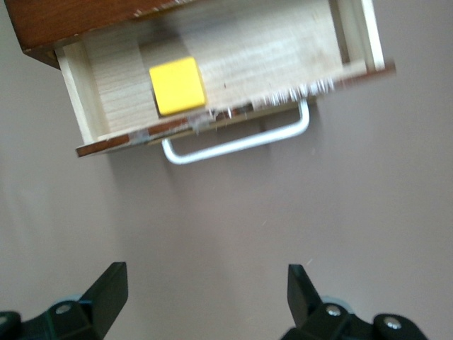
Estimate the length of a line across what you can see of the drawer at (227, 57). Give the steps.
True span ~ 32.1 cm
Edge pixels: (69, 94), (376, 23)
Apparent span = sqrt((376 - 69)**2 + (94 - 23)**2) = 315 px
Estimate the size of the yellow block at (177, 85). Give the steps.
True span ~ 5.1 cm
Edge pixels: (154, 92), (202, 79)
Apparent span = sqrt((202 - 154)**2 + (92 - 79)**2) = 50 px
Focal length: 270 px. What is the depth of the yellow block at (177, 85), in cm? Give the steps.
Distance from the camera = focal length * true span / apparent span = 270 * 5.1 / 50 = 27.5 cm
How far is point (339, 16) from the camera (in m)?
0.313
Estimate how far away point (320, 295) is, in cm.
47.4
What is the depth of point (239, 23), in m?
0.317
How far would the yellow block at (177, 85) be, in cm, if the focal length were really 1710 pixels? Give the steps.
Distance from the camera = focal length * true span / apparent span = 1710 * 5.1 / 50 = 174.4 cm
